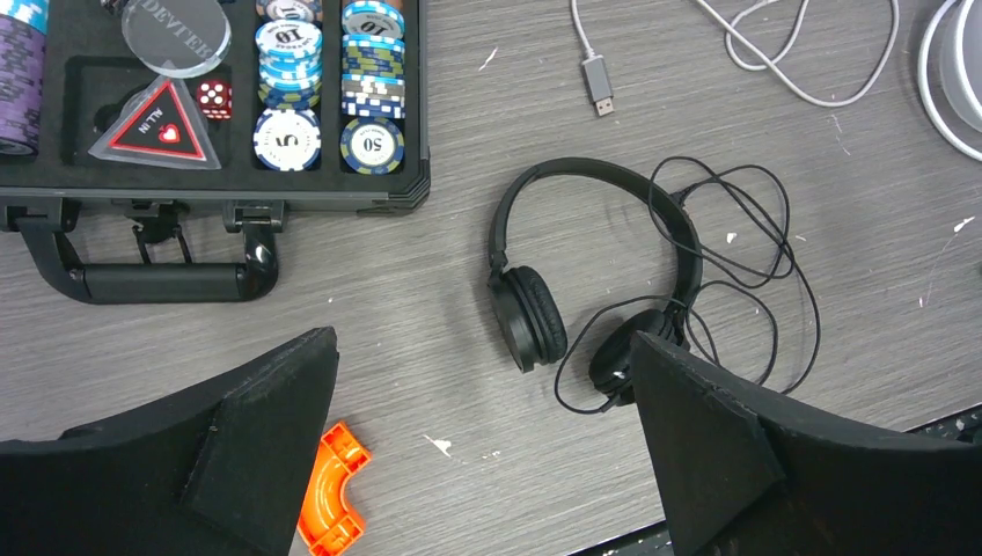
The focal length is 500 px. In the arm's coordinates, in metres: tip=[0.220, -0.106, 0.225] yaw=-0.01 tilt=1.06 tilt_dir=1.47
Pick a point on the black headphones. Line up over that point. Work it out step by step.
Black headphones: pixel (526, 312)
Where the gripper would land: (436, 359)
Gap right in the image ~ 0.050 m
Gap up in the image ~ 0.027 m
Image right, in the arm's axes = (cos(yaw), sin(yaw)) = (cos(-0.01), sin(-0.01)) = (1.000, -0.010)
Image up, in the arm's axes = (-sin(yaw), cos(yaw)) = (0.010, 1.000)
Move = gap right * image right + gap up * image up = 0.050 * (1.000, -0.010) + 0.027 * (0.010, 1.000) = (0.050, 0.026) m
Target = tip + move = (0.220, -0.106) + (0.050, 0.026) = (0.270, -0.080) m
Length of the move = sqrt(0.050**2 + 0.026**2) = 0.056 m
Lined up before moving (within 0.02 m)? 0.056 >= 0.02, so no
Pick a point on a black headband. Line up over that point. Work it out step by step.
Black headband: pixel (591, 168)
Where the gripper would land: (436, 359)
Gap right in the image ~ 0.114 m
Gap up in the image ~ 0.145 m
Image right, in the arm's axes = (cos(yaw), sin(yaw)) = (cos(-0.01), sin(-0.01)) = (1.000, -0.010)
Image up, in the arm's axes = (-sin(yaw), cos(yaw)) = (0.010, 1.000)
Move = gap right * image right + gap up * image up = 0.114 * (1.000, -0.010) + 0.145 * (0.010, 1.000) = (0.115, 0.144) m
Target = tip + move = (0.220, -0.106) + (0.115, 0.144) = (0.335, 0.038) m
Length of the move = sqrt(0.115**2 + 0.144**2) = 0.184 m
Lined up before moving (within 0.02 m)? 0.184 >= 0.02, so no
